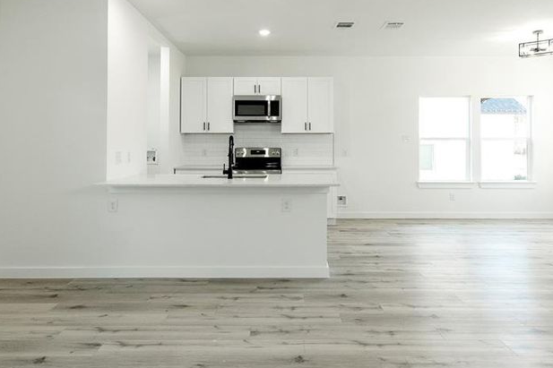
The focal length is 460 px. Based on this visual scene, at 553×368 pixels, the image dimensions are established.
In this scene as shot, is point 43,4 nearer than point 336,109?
Yes

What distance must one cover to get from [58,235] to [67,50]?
158 centimetres

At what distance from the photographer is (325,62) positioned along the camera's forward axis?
735 centimetres

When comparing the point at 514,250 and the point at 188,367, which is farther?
the point at 514,250

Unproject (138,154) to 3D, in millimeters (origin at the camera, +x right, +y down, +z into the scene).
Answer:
(-1426, -306, 4842)

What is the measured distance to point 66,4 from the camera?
4.00 metres

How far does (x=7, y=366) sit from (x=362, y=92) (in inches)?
245

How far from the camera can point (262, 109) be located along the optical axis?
272 inches

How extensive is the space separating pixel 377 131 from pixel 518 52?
2247mm

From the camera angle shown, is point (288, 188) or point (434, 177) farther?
point (434, 177)

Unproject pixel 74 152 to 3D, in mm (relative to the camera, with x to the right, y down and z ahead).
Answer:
(-1720, -268, 4006)

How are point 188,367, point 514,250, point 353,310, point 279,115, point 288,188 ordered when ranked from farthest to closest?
point 279,115 > point 514,250 > point 288,188 > point 353,310 > point 188,367

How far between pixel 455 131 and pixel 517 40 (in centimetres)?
177

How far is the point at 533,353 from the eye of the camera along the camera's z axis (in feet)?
7.95

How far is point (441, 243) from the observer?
5.49m

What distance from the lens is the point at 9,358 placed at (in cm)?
240

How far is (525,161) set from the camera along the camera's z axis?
296 inches

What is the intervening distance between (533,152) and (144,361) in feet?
23.4

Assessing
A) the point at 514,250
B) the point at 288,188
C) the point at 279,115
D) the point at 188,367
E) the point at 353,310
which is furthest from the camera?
the point at 279,115

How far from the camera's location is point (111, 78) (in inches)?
162

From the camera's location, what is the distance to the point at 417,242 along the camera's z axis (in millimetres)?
5549

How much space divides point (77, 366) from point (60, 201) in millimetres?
2065

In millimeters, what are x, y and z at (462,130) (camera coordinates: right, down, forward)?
(3060, -882, 7563)
